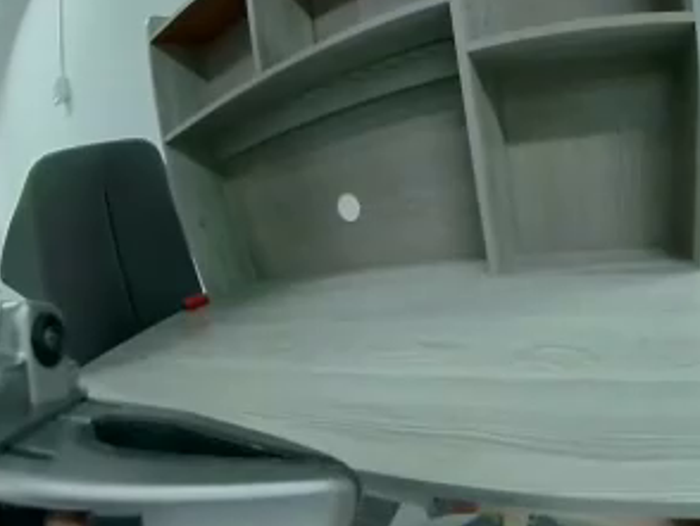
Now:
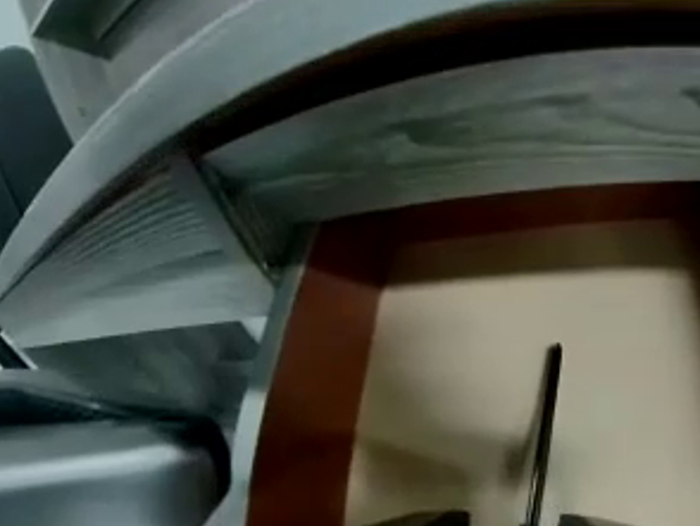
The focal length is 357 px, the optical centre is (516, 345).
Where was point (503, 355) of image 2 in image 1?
out of view
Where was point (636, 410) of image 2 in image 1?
out of view
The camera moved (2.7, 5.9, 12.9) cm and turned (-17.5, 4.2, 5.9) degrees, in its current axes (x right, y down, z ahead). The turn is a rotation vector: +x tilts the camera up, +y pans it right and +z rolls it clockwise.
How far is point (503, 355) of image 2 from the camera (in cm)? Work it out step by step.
Same point in image 1: out of view, so can't triangulate
Depth by eye: about 15.9 cm
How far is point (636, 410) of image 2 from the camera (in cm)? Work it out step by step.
Same point in image 1: out of view, so can't triangulate
Depth by eye: about 14.0 cm
